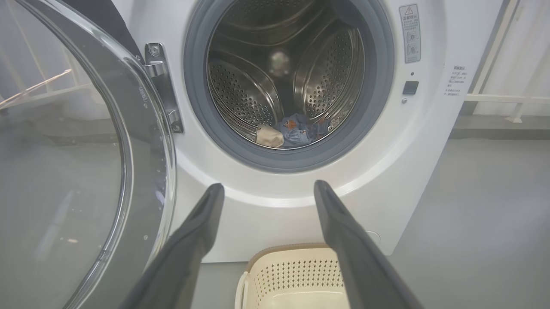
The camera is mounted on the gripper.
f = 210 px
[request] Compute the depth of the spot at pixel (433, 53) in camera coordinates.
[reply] 31 cm.
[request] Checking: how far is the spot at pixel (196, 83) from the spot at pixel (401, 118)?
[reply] 36 cm.
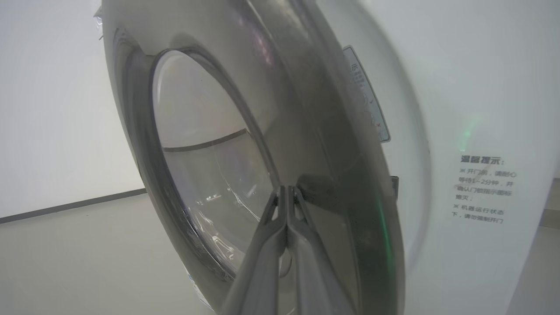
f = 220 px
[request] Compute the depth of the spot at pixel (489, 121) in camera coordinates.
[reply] 12 cm.
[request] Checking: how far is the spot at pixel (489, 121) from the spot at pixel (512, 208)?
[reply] 6 cm.
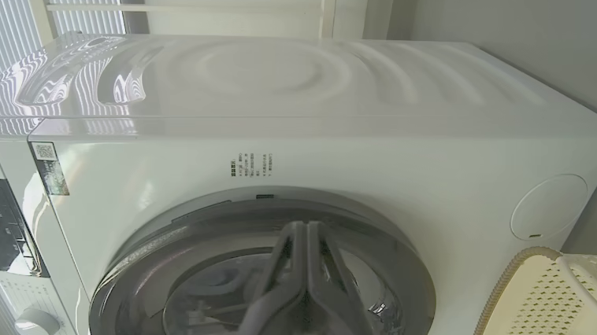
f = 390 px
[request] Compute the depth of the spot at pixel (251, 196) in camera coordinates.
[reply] 44 cm.
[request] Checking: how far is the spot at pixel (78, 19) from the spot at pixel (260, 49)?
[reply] 89 cm.
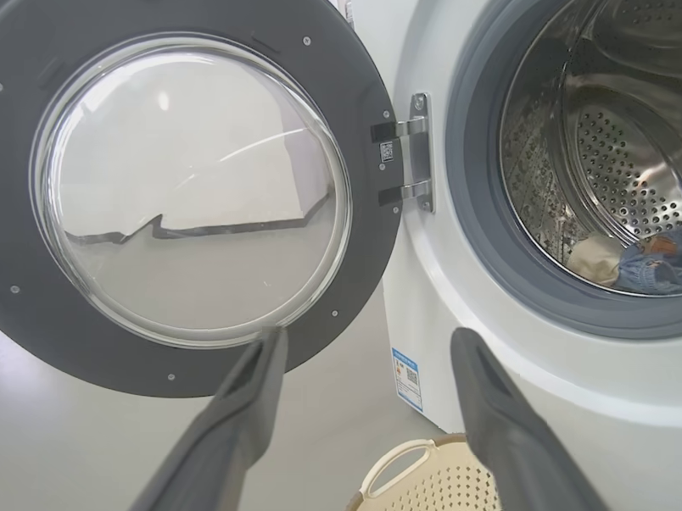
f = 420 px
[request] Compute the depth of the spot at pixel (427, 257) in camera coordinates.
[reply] 57 cm.
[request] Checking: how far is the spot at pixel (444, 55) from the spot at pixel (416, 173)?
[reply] 13 cm.
